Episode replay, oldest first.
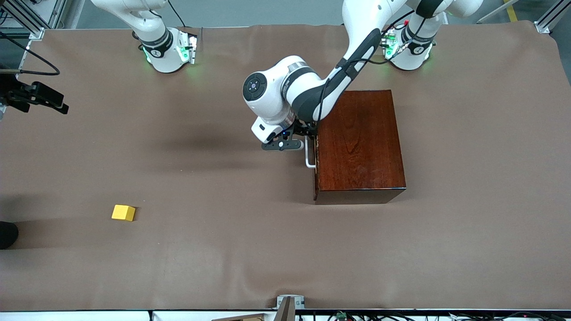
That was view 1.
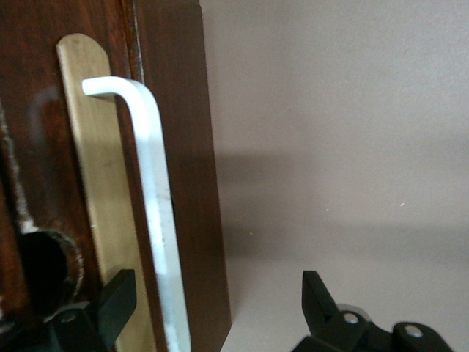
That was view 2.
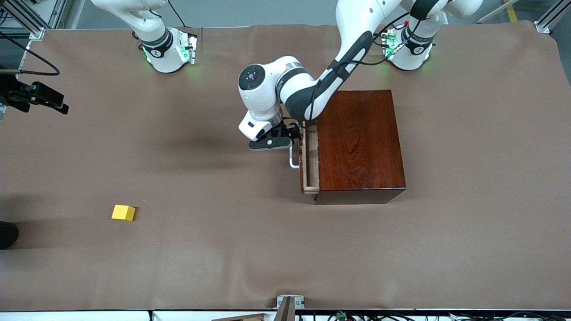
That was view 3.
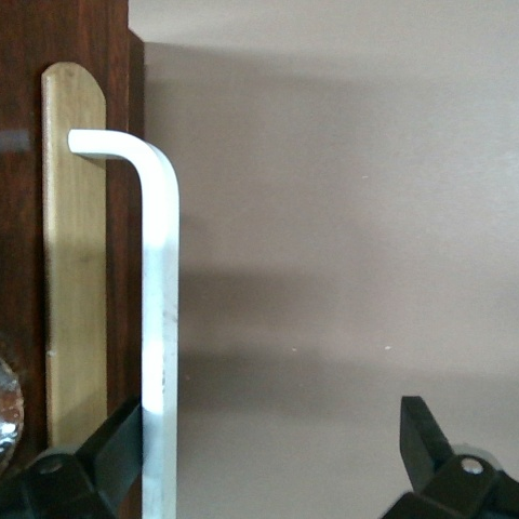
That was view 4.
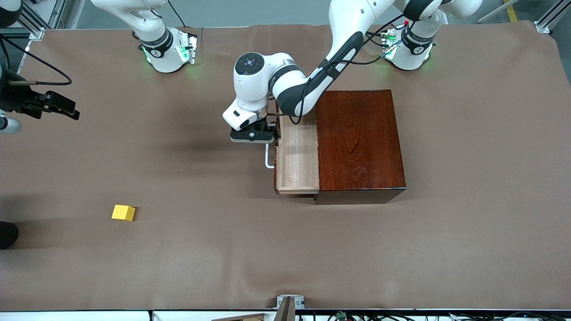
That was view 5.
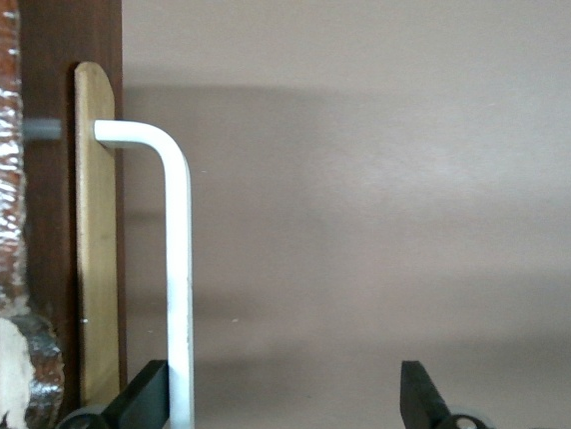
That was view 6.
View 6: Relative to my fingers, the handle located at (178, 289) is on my left.
